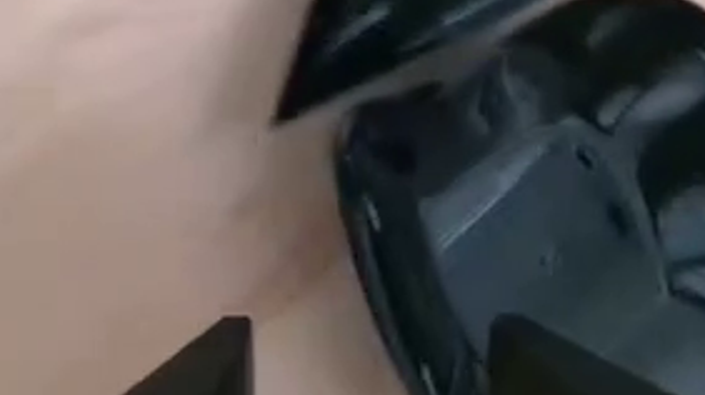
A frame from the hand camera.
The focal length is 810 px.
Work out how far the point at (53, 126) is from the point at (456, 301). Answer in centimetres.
6.8 cm
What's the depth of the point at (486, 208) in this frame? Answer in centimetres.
12.8 cm
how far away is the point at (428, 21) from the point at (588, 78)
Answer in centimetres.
2.8 cm
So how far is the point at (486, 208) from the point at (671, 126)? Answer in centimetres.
3.7 cm
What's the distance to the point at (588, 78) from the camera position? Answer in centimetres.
13.4 cm
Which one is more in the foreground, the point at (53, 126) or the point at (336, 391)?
the point at (53, 126)
